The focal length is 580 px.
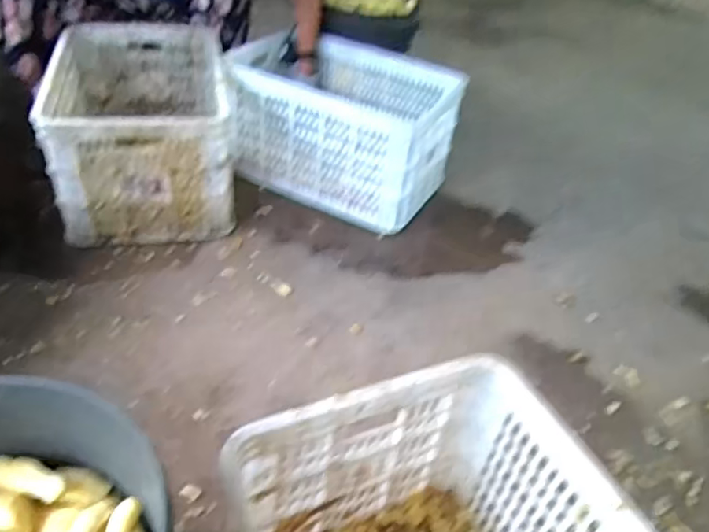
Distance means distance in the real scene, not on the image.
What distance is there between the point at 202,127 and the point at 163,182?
149 mm

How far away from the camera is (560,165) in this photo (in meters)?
1.669

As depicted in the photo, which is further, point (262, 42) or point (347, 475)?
point (262, 42)

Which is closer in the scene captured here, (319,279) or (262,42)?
(319,279)

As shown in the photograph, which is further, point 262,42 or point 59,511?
point 262,42

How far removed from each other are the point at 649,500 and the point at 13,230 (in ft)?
4.370

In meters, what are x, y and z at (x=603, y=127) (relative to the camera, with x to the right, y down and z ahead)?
(0.807, -0.447, 1.866)

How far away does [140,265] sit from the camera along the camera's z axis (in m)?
1.196

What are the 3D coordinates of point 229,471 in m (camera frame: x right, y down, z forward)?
(-0.121, 0.199, 0.563)

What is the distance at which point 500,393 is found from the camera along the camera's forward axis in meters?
0.687

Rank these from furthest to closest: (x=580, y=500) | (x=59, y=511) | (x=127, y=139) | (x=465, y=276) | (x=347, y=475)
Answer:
(x=465, y=276)
(x=127, y=139)
(x=347, y=475)
(x=580, y=500)
(x=59, y=511)

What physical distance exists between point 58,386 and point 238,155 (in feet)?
3.459

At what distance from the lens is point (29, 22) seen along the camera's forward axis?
133.5 cm

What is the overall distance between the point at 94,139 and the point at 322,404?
772mm

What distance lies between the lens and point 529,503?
0.695m

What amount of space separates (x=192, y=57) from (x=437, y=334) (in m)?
1.018

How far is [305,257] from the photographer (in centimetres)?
126.8

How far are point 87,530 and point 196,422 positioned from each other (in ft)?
1.306

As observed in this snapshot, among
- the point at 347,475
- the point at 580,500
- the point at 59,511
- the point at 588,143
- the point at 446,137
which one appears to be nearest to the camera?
the point at 59,511

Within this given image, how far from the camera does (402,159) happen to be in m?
1.288

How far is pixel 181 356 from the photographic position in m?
1.020

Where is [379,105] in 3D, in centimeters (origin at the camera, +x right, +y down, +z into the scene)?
(7.0, -44.6, 161.3)

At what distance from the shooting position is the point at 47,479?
53.3cm
